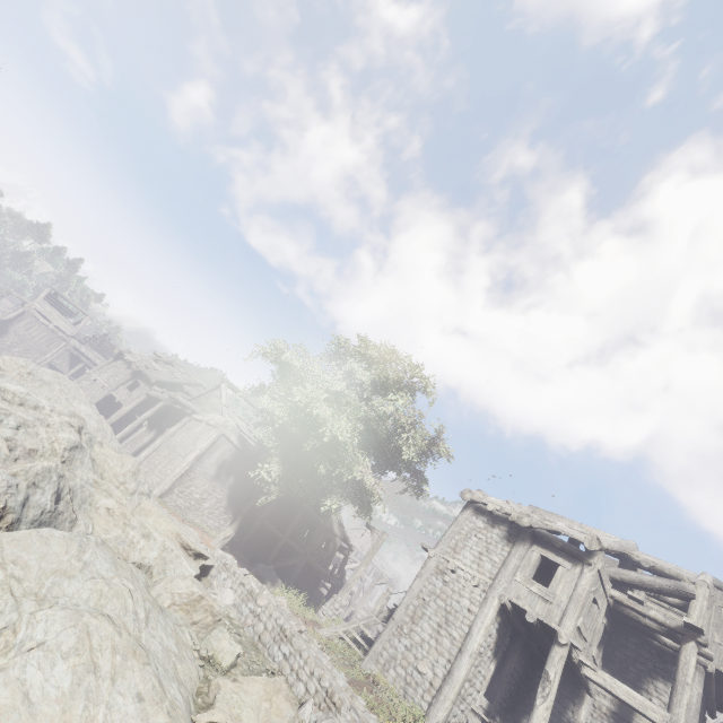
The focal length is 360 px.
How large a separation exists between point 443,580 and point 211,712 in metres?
10.9

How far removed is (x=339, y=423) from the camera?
13.4 meters

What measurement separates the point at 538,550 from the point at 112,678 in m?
13.6

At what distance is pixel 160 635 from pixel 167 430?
22118 mm

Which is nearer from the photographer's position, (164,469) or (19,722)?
(19,722)

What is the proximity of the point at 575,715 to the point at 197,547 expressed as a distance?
14770 millimetres

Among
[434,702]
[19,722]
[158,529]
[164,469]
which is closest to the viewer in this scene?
[19,722]

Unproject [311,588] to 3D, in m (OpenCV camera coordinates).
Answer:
(-3.83, 17.25, 27.53)

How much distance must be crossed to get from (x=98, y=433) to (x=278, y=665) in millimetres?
13424

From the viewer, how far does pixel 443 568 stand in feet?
47.0

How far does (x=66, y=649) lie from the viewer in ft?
14.2

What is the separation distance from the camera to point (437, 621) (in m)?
12.9

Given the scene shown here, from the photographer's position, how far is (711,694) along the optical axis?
44.4 feet

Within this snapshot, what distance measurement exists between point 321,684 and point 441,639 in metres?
6.69

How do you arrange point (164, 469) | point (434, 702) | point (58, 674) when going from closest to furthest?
1. point (58, 674)
2. point (434, 702)
3. point (164, 469)

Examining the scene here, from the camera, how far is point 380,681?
11.7 m

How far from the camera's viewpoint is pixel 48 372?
63.5 feet

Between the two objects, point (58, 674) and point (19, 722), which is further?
point (58, 674)

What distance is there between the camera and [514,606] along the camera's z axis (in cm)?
1259

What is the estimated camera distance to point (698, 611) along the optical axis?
12117 mm

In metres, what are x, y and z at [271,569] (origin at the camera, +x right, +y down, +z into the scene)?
(-4.45, 10.32, 17.91)

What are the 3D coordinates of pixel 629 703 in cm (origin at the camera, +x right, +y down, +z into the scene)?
(830, 1058, 1119)

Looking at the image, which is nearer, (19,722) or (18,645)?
(19,722)
